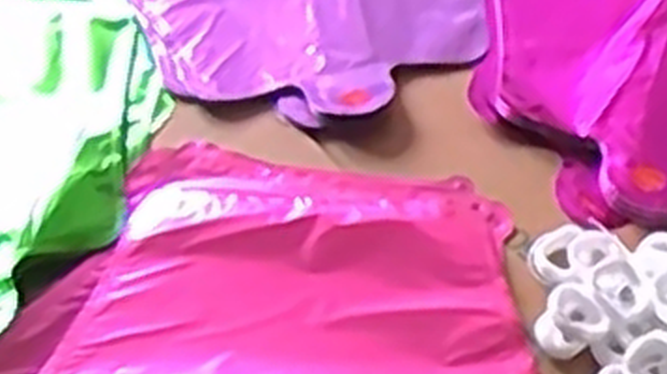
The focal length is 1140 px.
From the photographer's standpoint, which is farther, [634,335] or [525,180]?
[525,180]

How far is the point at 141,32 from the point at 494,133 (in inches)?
8.11

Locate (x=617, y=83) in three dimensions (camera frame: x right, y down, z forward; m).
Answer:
(0.146, -0.054, 0.589)

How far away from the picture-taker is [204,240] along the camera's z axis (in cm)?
54.8

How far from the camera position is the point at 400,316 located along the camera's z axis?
51.4cm

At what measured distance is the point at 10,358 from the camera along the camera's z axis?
1.672ft

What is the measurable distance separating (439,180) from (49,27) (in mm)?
238

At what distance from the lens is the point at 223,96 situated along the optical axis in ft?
1.969

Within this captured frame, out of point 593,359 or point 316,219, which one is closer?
point 593,359

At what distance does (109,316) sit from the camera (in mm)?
524

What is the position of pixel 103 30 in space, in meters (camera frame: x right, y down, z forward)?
(-0.129, -0.087, 0.635)

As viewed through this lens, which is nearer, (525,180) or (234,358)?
(234,358)

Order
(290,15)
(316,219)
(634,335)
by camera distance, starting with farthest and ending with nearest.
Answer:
(290,15) → (316,219) → (634,335)

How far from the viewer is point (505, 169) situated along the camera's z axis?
57.2 cm

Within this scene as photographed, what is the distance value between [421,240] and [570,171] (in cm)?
8.9

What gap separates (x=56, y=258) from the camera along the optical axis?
21.45 inches

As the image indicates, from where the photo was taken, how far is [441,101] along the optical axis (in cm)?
59.4

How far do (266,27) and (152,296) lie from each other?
6.91 inches

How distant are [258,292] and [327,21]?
0.177m

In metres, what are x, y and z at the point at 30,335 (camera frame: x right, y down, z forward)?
(-0.137, 0.067, 0.517)

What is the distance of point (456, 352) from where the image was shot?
0.500 meters

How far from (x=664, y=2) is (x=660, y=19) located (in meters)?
0.015

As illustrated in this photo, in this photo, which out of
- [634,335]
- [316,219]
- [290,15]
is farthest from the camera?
[290,15]
